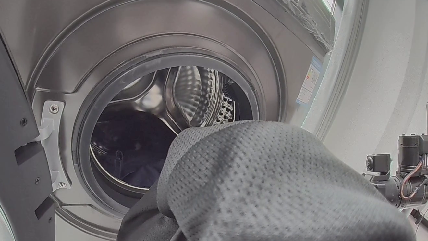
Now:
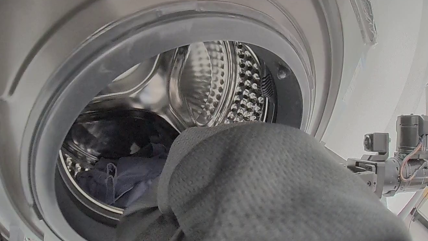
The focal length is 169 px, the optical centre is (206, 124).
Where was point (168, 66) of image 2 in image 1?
[164, 79]
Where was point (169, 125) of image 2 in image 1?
[167, 126]
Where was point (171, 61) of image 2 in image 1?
[166, 76]
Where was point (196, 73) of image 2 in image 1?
[189, 85]
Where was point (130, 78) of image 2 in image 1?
[134, 88]
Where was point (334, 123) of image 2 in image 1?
[295, 118]
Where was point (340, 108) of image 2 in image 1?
[297, 105]
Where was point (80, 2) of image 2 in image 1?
[112, 53]
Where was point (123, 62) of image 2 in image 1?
[130, 78]
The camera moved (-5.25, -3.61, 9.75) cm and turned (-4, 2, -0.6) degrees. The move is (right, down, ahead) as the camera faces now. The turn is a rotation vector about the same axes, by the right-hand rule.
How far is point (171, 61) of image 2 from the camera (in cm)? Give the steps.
Match in image 1: (166, 76)
Lens distortion: small
Without the rotation = (166, 76) rotated by (4, -2, 0.6) degrees = (159, 62)
Shift in x = 159 - 171 = -12 px
Pixels from centre = 159 - 206 = -47 px
Depth = (focal length * move right - pixels from centre * move ahead) / shift = (169 * (-5.25) - (-47) * 9.75) / (-12) = (-887.25 - (-458.25)) / (-12) = -429 / (-12) = 35.8 cm
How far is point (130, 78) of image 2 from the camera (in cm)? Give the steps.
Match in image 1: (134, 88)
Lens distortion: too large to triangulate
Depth by eye ≈ 33.2 cm
